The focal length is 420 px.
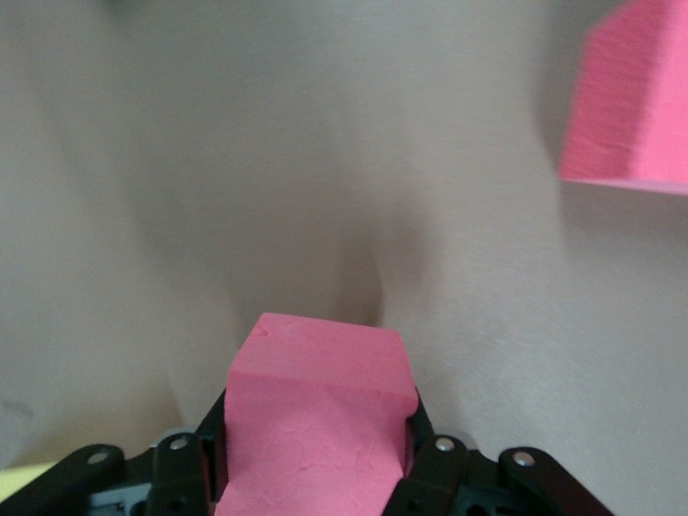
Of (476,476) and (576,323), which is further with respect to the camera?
(576,323)

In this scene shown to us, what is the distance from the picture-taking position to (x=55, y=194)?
21.5 centimetres

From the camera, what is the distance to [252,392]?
123 millimetres

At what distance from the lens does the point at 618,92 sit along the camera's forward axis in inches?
5.46

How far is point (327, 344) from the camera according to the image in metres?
0.148

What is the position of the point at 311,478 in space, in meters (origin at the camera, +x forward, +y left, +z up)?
(0.127, 0.011, -0.066)

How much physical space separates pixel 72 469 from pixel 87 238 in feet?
0.485

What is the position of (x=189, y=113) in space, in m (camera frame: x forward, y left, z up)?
(0.197, 0.075, 0.071)

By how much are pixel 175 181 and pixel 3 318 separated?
0.135m

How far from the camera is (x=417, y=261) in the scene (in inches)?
7.72

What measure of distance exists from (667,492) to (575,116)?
0.607ft

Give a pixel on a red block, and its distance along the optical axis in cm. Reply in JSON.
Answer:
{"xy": [319, 419], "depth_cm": 12.4}

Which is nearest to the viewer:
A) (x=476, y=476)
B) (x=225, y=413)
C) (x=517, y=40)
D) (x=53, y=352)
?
(x=476, y=476)

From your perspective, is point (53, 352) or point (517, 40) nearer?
point (517, 40)

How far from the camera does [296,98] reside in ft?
0.621

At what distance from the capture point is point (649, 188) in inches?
6.43

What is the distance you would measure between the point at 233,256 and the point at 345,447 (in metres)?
0.116

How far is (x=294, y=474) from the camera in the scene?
127 millimetres
